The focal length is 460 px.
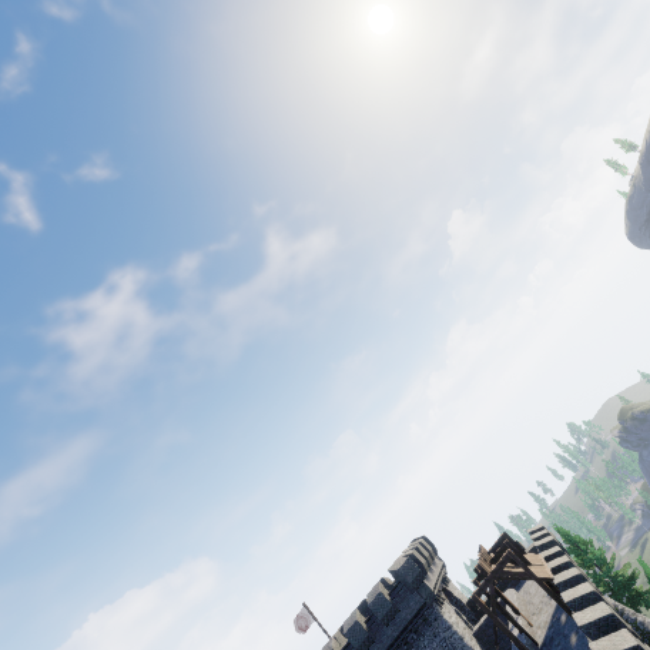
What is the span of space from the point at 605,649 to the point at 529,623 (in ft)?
51.1

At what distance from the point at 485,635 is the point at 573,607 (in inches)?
718

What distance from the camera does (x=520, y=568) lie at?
2491 centimetres

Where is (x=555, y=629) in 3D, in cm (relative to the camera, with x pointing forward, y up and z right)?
(2423, -1600, 1245)

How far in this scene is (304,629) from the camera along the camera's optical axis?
4191 cm

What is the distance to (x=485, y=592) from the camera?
84.7 ft

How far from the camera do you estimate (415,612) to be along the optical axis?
33.1 meters

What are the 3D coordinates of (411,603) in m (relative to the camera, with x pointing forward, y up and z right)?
(33.36, -19.54, 6.51)

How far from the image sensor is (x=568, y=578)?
21.7 meters

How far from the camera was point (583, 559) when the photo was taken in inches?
1479

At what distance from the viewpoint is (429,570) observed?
37485mm

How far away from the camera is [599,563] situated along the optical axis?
37487 mm

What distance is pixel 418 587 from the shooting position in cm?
3331

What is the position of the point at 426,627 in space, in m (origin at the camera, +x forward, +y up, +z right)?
(33.08, -21.07, 7.55)
